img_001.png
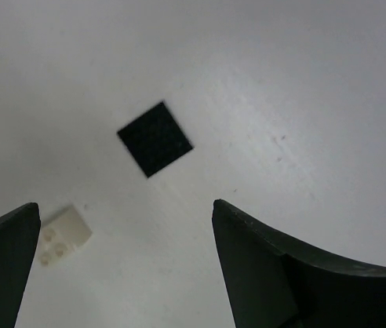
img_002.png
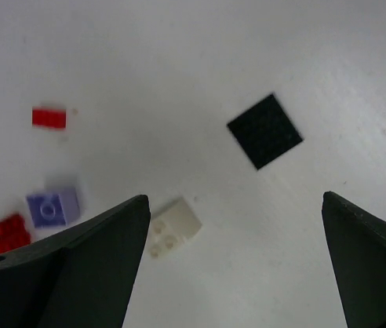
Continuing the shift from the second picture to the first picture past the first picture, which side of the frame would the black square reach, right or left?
left
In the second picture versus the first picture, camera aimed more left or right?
left
